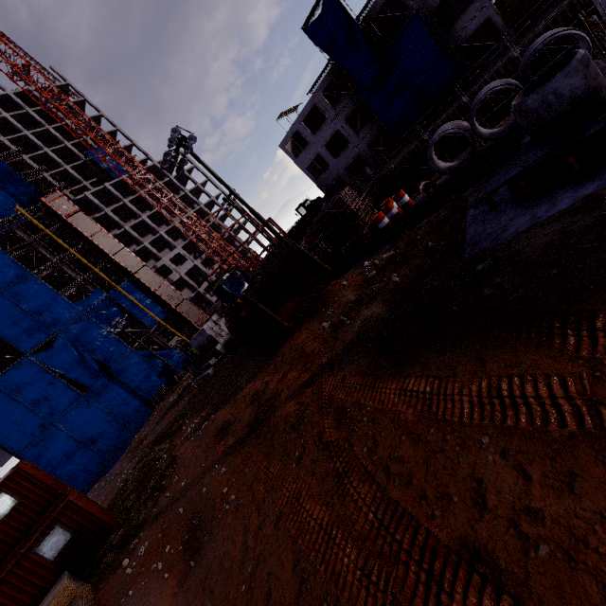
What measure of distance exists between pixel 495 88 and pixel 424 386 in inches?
424

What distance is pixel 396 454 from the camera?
4641mm

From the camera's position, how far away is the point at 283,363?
1195cm

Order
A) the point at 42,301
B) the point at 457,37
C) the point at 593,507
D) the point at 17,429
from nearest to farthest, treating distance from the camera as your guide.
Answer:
the point at 593,507
the point at 457,37
the point at 17,429
the point at 42,301

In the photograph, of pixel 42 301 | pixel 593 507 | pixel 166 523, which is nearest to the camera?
pixel 593 507

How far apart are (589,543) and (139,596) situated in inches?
392

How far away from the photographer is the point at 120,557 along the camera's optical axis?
10.7 meters

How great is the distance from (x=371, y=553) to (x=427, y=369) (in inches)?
113

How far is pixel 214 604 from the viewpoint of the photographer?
212 inches

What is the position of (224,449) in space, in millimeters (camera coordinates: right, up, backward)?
(-2657, -4975, -10305)

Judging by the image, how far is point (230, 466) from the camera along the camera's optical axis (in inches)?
354

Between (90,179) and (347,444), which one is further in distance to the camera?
(90,179)

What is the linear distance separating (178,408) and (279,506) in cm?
2233

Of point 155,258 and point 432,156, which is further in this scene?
point 155,258

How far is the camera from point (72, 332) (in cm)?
4041

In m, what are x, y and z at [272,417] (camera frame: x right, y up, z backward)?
(-0.91, -3.38, -8.97)

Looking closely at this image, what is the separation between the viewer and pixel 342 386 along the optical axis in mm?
7285

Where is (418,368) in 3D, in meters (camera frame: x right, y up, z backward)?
(2.13, -1.22, -5.62)

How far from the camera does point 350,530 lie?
169 inches

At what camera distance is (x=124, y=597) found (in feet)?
27.2

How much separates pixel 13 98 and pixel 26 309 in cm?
4402

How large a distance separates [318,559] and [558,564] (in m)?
3.05

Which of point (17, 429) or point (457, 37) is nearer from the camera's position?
point (457, 37)
